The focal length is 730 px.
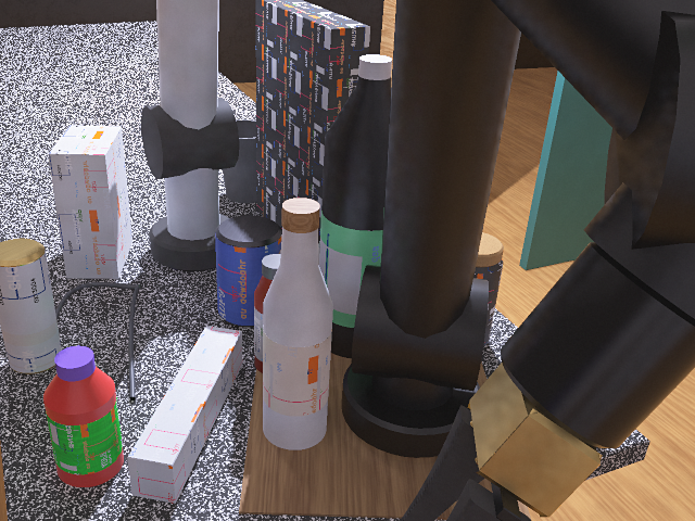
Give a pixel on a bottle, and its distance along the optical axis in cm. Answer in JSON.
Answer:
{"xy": [297, 335], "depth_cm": 60.2}

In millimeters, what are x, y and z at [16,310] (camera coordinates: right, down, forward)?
(-319, 49, 693)

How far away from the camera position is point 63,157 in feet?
2.70

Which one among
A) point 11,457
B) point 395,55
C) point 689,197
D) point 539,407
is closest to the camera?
point 689,197

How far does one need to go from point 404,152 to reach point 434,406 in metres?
0.28

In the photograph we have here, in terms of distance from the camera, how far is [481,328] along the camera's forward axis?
2.023 feet

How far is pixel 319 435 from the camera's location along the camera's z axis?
0.67 meters

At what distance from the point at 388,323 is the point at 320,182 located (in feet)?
1.03

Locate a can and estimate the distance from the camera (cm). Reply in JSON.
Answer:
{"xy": [25, 304], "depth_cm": 69.3}

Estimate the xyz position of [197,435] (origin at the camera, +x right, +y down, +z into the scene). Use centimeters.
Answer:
(-13.2, 15.5, 63.9)

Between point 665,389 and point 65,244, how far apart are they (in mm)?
744

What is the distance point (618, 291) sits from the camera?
302mm

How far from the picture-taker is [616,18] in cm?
30.8

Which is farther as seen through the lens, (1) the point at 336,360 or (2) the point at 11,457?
(1) the point at 336,360

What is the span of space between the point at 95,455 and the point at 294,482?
17.0 centimetres

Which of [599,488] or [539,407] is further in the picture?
[599,488]

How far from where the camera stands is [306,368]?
0.62m

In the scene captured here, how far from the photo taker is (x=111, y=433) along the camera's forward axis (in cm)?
60.4

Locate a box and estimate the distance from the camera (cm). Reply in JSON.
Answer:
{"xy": [185, 416], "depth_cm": 63.3}

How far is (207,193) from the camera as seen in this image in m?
0.92
